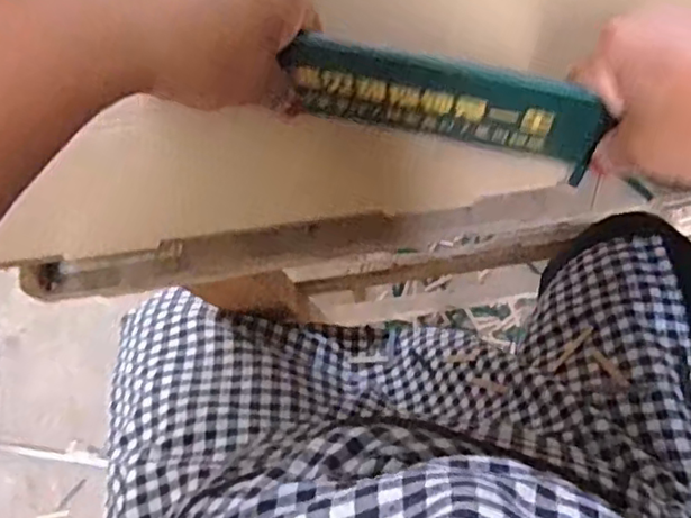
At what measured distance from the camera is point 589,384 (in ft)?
1.694

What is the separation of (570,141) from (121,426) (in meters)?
0.449

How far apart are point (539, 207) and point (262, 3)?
0.212 metres

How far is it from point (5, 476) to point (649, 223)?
1.006m

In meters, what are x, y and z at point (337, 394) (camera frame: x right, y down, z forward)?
(-0.001, 0.117, 0.649)

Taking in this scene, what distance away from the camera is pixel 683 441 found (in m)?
0.460

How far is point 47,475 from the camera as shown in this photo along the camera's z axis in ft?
3.810

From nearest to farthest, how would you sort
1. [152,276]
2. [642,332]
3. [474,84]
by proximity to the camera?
[474,84] → [152,276] → [642,332]

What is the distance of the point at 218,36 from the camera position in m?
0.281

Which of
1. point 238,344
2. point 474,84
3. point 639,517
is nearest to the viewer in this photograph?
point 474,84

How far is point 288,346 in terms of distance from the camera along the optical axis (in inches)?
27.76

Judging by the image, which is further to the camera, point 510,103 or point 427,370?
point 427,370

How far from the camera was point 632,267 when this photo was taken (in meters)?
0.564

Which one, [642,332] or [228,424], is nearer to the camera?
[642,332]

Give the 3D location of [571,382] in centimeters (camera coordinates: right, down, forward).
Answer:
(17.2, 9.2, 52.7)

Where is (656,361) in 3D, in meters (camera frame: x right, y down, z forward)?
(0.228, 0.074, 0.498)

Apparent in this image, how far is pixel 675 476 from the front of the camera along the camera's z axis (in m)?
0.440

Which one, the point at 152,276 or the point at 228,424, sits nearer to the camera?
the point at 152,276

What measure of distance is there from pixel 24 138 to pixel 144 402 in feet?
1.328

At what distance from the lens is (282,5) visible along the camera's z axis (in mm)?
304

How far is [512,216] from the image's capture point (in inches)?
16.85

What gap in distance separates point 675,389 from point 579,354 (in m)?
0.077

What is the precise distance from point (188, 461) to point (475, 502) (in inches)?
15.31
